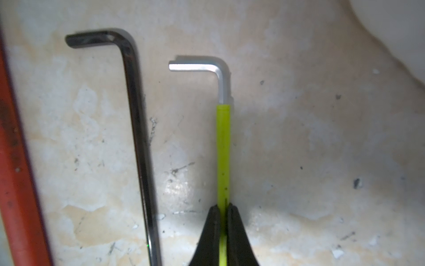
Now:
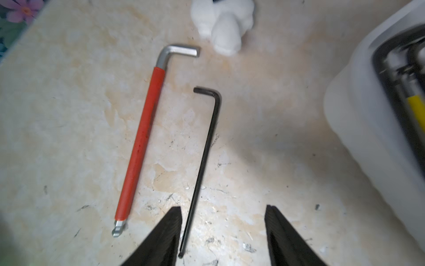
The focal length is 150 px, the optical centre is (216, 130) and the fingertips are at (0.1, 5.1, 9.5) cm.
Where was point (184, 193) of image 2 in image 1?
[133, 235]
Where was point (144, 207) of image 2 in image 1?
out of view
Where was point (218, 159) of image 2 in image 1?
[170, 163]
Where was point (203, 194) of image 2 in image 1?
[165, 227]
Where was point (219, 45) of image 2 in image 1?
out of view
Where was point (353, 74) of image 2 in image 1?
out of view
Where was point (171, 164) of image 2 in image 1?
[92, 198]
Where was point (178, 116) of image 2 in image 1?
[66, 110]
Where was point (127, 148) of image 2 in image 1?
out of view
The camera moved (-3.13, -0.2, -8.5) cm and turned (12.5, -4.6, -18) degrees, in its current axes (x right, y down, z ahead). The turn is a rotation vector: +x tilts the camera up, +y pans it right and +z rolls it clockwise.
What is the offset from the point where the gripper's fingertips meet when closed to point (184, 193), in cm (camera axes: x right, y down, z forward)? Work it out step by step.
In image 1: (133, 235)
Lens distortion: small
Corrected for the turn = (133, 235) rotated by (-12.5, 4.6, 18) degrees = (99, 249)
Shift in x = 99 - 184 = -85 px
Pixels from centre = 99 - 216 = -117 px
Depth = (focal length · move right - pixels from centre · move ahead) / shift = (150 · (-3.13) - (-117) · (-8.5)) / (-85) = (-469.5 - 994.5) / (-85) = -1464 / (-85) = 17.2 cm
Right of the camera ≈ -3.7 cm
Down from the camera ≈ 6.8 cm
Offset = (right, down, depth) - fingertips = (-3.7, 6.8, 17.2) - (0.1, 5.1, 9.5) = (-3.8, 1.7, 7.7) cm
Between the fingers? no
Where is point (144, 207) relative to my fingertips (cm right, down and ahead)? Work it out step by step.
In image 1: out of view, so can't triangulate
Depth ≈ 18.0 cm
Right of the camera ≈ -8.8 cm
Down from the camera ≈ 8.6 cm
Offset = (right, down, depth) - fingertips = (-8.8, 8.6, 18.0) - (0.1, 5.1, 9.5) = (-8.9, 3.5, 8.5) cm
Between the fingers? no
